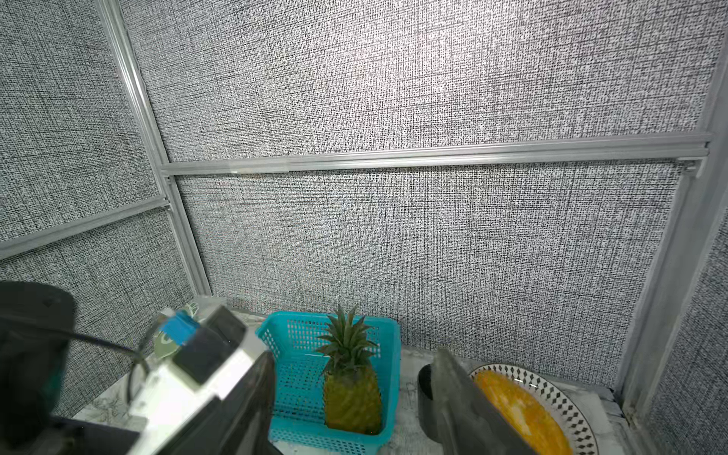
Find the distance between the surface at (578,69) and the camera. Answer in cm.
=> 40.8 cm
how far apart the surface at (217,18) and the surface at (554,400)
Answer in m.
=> 1.058 m
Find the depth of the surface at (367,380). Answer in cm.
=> 44.9 cm
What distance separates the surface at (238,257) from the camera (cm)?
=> 87.5 cm
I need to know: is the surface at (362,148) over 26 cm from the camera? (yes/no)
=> yes
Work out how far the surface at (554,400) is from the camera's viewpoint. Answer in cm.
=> 50.6 cm
